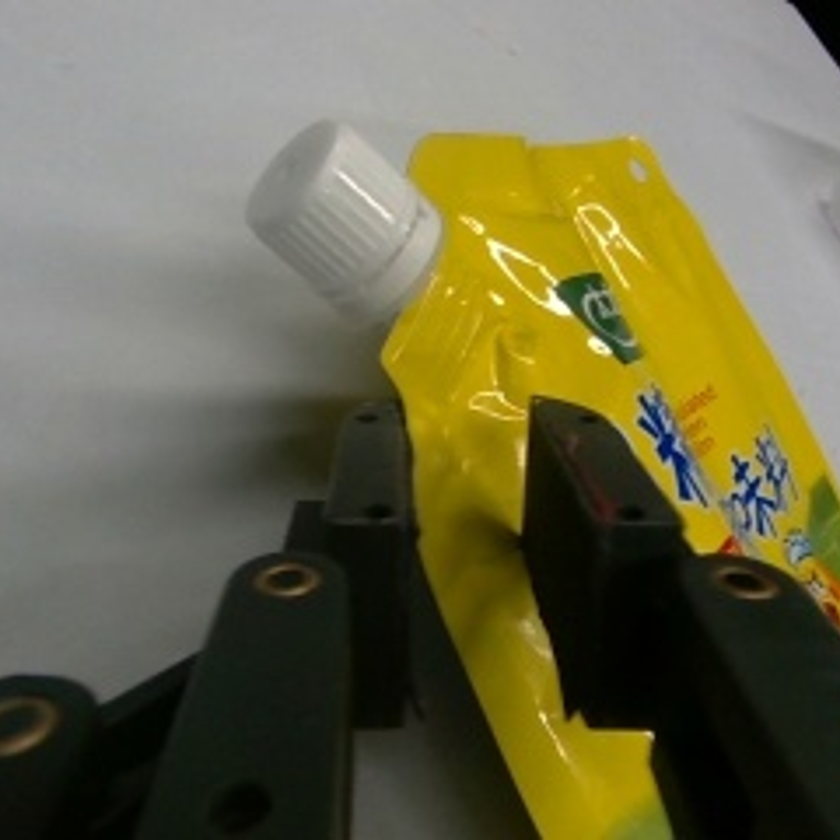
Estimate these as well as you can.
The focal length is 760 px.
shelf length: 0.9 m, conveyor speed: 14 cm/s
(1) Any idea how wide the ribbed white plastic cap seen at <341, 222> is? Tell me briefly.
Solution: Around 0.7 inches, I'd say.
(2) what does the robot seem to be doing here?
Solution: grasping a packet
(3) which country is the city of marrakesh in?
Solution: marrakesh is in morocco.
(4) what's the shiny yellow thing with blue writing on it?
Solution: it's a plastic pouch with a screw cap, which looks like some kind of seasoning packet.
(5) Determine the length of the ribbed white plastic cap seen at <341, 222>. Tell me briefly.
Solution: I'd say 1.0 inches.
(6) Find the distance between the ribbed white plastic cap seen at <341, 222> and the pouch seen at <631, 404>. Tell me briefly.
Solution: About 2.5 inches, straight-line.
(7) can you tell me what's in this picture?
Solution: a black gripper is reaching around a yellow capped pouch lying on a pale surface.
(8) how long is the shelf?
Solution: the shelf is 0.9 m long.
